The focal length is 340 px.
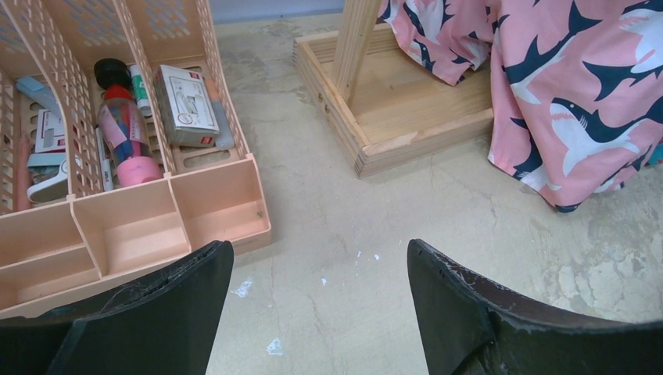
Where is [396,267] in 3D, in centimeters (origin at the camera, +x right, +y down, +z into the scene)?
(7.2, 9.2, 40.2)

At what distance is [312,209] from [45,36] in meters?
0.333

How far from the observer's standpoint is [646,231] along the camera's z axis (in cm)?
49.3

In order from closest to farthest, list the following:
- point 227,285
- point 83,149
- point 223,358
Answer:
point 227,285 < point 223,358 < point 83,149

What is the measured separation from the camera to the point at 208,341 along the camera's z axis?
0.120 metres

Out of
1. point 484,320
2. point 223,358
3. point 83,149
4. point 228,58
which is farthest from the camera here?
point 228,58

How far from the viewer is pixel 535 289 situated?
417 mm

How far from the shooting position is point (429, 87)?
1.868 feet

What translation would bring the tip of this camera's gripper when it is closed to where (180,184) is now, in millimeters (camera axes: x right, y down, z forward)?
(-145, -31, 180)

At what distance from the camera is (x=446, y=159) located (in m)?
0.501

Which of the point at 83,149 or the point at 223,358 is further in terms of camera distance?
the point at 83,149

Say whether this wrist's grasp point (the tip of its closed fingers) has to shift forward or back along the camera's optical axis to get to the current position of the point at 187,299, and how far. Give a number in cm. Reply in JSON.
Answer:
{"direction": "back", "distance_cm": 4.6}

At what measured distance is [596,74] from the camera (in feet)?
1.251

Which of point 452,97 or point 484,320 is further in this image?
point 452,97

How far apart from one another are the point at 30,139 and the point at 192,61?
0.225 m

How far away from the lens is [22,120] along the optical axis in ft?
1.344

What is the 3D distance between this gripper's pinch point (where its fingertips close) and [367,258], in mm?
263

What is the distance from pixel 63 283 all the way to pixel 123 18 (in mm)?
262

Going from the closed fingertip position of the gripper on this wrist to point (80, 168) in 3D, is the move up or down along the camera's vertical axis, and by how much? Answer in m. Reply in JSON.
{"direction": "up", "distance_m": 0.047}

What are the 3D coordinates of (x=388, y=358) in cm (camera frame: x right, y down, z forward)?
(5.5, 17.6, 35.0)

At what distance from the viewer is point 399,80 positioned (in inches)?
22.20

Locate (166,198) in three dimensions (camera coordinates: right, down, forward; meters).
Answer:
(-0.172, 0.008, 0.338)

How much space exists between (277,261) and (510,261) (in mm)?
298

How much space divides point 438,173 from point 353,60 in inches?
7.84

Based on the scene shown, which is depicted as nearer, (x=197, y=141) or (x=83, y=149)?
(x=83, y=149)

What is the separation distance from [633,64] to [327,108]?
1.161ft

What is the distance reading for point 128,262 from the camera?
0.333 m
